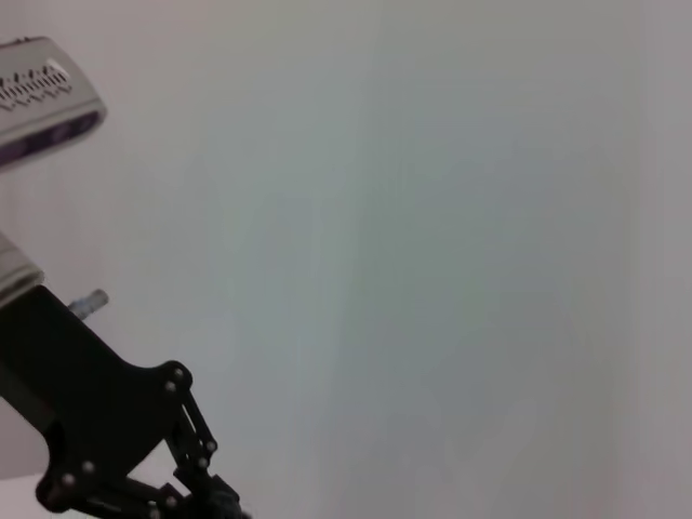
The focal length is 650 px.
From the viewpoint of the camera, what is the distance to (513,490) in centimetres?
44.8

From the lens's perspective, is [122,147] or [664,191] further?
[122,147]

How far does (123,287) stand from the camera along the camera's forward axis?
0.788 metres

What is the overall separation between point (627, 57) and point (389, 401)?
0.981ft

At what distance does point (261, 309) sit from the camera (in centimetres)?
63.2

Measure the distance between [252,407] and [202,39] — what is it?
376 millimetres

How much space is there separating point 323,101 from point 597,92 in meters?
0.243

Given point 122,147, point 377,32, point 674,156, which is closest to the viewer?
point 674,156

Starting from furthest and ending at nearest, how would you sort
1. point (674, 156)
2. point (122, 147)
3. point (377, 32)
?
point (122, 147)
point (377, 32)
point (674, 156)

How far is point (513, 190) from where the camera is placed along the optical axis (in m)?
0.452

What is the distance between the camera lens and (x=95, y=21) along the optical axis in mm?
807

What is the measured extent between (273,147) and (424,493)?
33.5 cm

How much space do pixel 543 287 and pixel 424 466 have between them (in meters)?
0.169

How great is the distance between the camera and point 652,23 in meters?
0.390

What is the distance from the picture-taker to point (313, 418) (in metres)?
0.585

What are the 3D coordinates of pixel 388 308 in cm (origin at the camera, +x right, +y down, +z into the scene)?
(2.8, 3.8, 52.5)

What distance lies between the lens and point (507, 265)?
0.454 m

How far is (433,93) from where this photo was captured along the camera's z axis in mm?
498

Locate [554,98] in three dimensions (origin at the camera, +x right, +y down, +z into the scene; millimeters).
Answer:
(132, -106, 433)

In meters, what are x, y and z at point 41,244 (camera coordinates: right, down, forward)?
(-0.435, -0.023, 0.923)

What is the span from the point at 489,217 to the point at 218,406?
1.199ft

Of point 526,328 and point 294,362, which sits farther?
point 294,362

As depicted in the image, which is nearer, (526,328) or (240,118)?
(526,328)
